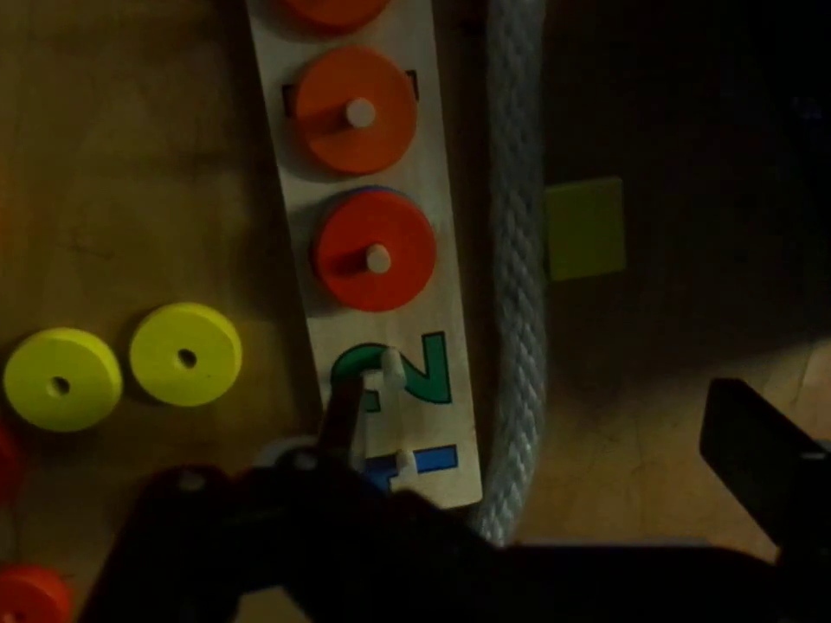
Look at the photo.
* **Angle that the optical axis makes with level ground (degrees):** 70
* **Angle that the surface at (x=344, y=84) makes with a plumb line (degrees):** 90
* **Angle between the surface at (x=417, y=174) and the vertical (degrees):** 89
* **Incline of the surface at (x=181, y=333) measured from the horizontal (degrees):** 3
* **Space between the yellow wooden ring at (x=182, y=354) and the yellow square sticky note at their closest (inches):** 4.2
